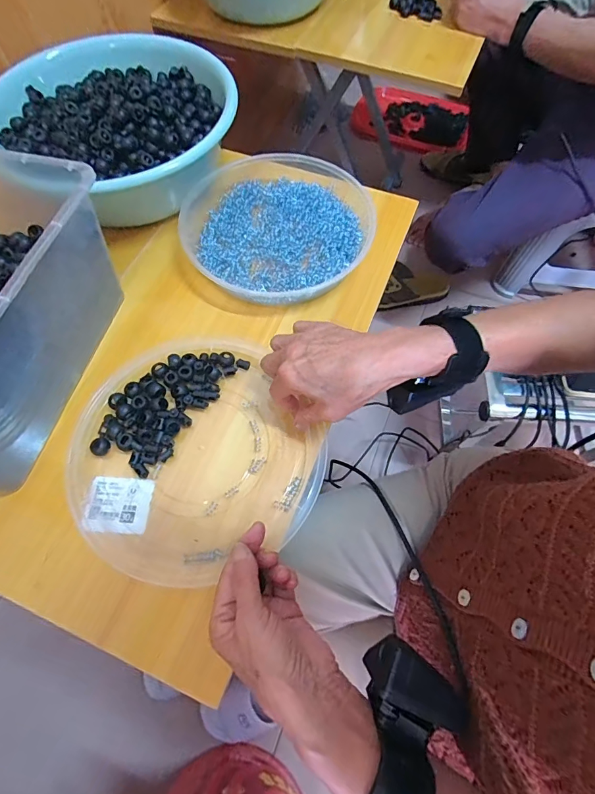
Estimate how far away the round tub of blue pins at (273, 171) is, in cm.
48.5
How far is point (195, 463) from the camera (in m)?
0.37
